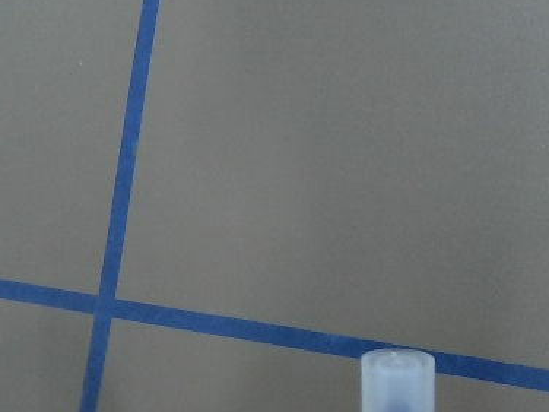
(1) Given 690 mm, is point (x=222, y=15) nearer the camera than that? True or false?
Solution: true
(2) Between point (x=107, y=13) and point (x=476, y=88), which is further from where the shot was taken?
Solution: point (x=107, y=13)
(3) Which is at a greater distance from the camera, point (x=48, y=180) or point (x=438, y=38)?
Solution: point (x=48, y=180)
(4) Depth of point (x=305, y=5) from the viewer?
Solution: around 350 mm
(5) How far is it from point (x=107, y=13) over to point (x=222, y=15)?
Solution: around 69 mm
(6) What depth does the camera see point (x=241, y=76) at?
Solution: around 358 mm
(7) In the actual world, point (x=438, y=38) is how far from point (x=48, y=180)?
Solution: around 225 mm
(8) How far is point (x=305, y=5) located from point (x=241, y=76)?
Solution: around 51 mm
